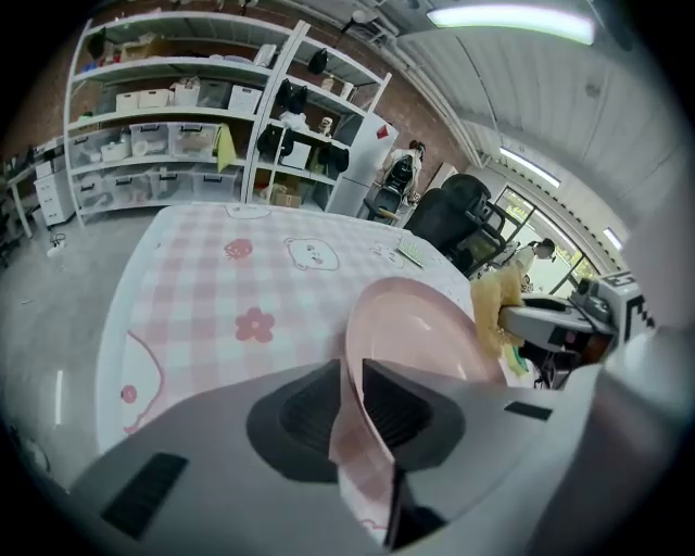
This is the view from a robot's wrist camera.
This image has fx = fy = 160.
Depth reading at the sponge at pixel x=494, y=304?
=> Maybe 0.12 meters.
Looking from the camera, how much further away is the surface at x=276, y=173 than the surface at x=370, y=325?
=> The surface at x=276, y=173 is farther by 1.52 meters.
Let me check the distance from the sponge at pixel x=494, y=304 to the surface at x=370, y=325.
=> Around 0.12 meters.
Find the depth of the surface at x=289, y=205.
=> Close to 1.64 meters.
